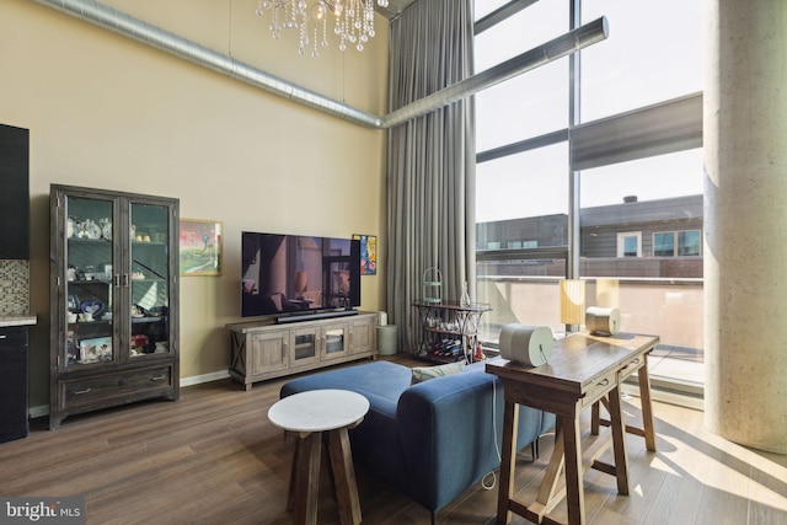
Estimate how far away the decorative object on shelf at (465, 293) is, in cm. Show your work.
Opposite edges: (465, 280), (465, 307)
Real size ≈ 33.3 cm
Size in pixels = 307 − 280 = 27 px
Focal length ≈ 360 px
Depth = focal length × real size / size in pixels = 360 × 33.3 / 27 = 444.0 cm
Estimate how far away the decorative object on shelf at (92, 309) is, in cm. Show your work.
Opposite edges: (80, 309), (103, 309)
Real size ≈ 19.9 cm
Size in pixels = 103 − 80 = 23 px
Depth = focal length × real size / size in pixels = 360 × 19.9 / 23 = 311.5 cm
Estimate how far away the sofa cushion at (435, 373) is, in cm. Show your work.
Opposite edges: (411, 376), (465, 363)
Real size ≈ 31.6 cm
Size in pixels = √((465 − 411)² + (376 − 363)²) = 56 px
Depth = focal length × real size / size in pixels = 360 × 31.6 / 56 = 203.1 cm
